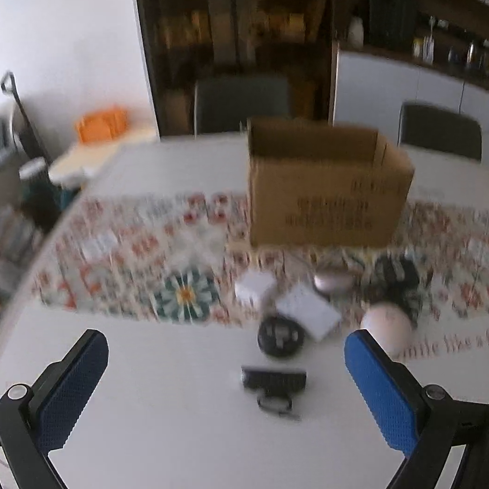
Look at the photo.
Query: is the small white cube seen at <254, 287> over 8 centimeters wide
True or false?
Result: False
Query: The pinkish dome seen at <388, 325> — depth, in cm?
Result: Roughly 29.6 centimeters from the viewpoint.
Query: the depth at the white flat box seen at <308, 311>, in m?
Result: That's 0.342 meters.
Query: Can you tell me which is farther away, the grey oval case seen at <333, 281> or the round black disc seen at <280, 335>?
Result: The grey oval case lies farther out.
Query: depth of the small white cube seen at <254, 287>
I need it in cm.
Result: Somewhere near 36.0 centimeters.
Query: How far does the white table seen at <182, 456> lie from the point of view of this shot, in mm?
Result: Its depth is about 243 millimeters.
